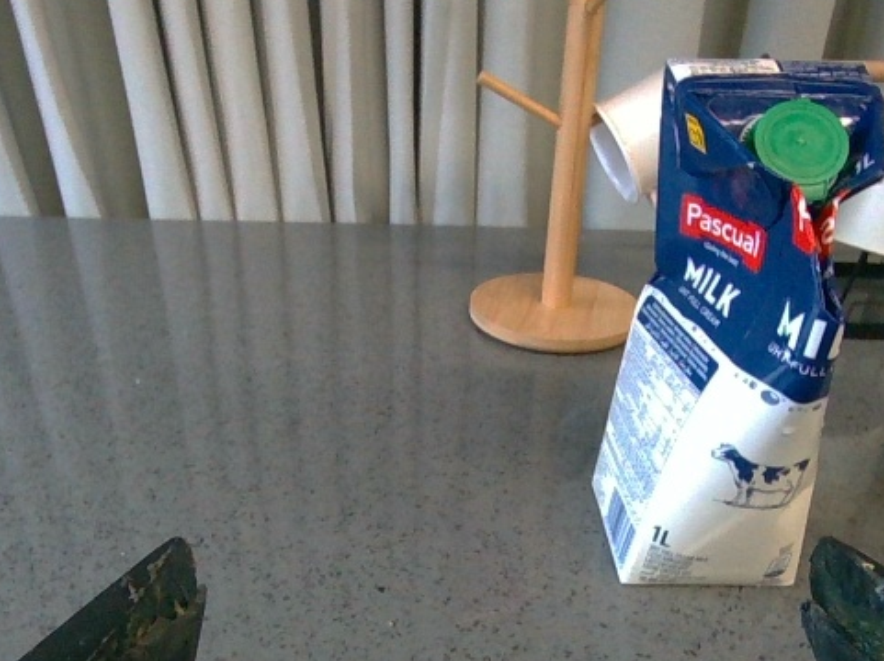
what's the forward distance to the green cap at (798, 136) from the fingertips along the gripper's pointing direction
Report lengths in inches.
About 6.3 inches.
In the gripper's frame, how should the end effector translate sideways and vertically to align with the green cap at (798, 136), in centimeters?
It's 10.9 centimeters right and 2.5 centimeters up.
